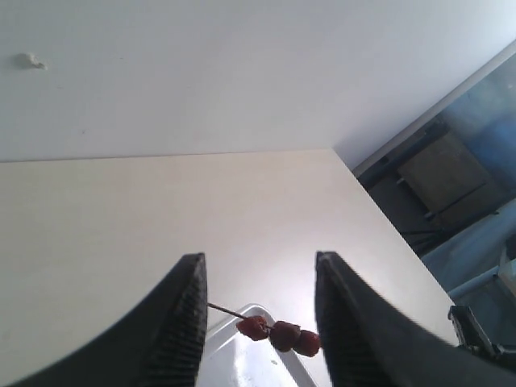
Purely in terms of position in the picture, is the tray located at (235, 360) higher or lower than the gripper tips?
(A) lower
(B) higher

A

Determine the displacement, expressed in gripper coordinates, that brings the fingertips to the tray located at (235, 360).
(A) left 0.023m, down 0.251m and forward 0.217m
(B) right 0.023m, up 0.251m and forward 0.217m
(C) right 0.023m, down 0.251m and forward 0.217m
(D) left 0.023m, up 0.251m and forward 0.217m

A

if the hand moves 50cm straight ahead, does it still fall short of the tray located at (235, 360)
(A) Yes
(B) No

B

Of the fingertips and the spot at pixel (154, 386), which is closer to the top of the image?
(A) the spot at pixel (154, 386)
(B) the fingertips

B

